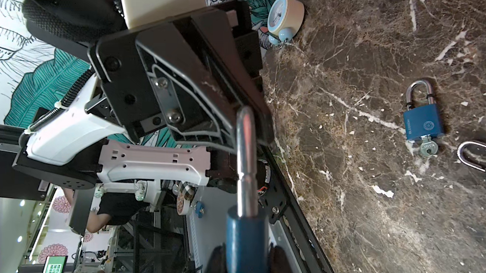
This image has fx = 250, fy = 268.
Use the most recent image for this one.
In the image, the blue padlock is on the right.
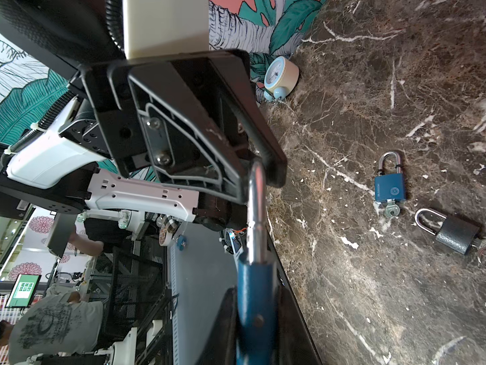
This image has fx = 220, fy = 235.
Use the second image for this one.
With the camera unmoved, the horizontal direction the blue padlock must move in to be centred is left.
